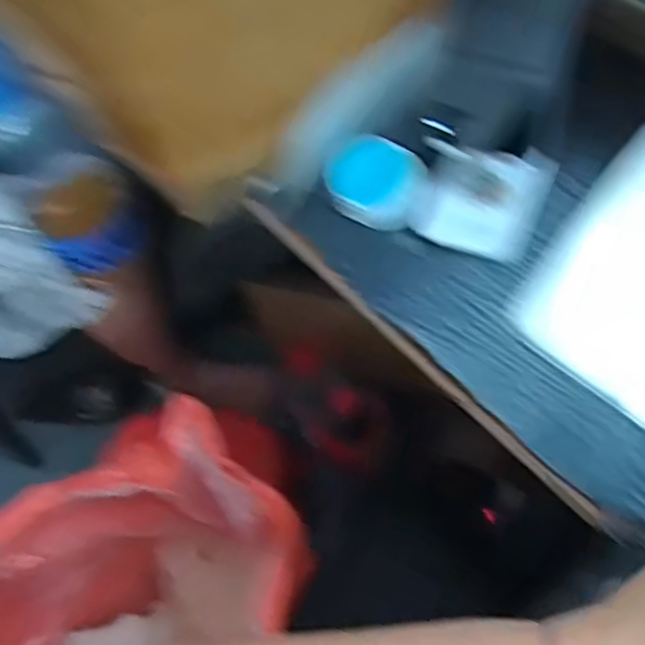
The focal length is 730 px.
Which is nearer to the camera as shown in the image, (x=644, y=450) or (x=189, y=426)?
(x=644, y=450)

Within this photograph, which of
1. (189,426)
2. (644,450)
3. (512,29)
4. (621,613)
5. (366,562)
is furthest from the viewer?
(366,562)

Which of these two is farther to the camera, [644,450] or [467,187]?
[467,187]

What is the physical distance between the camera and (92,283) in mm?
788

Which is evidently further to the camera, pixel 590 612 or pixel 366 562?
pixel 366 562

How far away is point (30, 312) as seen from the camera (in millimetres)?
1004

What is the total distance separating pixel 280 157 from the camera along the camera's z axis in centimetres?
52.9

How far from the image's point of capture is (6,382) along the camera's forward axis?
3.783 feet

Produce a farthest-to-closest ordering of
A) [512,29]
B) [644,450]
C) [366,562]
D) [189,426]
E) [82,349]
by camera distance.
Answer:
[82,349] > [366,562] > [189,426] > [512,29] > [644,450]

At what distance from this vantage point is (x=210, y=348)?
1217mm

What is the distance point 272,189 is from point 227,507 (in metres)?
0.268

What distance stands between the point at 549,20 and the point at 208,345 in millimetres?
862

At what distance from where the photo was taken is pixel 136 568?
35.66 inches

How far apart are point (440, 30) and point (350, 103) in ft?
0.250

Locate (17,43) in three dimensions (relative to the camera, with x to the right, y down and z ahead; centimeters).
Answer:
(-20.7, -19.1, 53.3)

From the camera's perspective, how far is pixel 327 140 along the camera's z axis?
1.695 ft

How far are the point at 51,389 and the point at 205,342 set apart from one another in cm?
24.6

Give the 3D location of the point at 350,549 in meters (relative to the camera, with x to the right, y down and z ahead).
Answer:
(0.036, 0.283, 0.903)

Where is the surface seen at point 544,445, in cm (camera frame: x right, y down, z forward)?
(13.6, 7.5, 43.4)

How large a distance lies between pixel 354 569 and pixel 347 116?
586 mm

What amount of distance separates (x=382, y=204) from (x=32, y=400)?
2.811 ft

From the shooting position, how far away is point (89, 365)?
1212 mm

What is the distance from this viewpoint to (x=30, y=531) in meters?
0.604
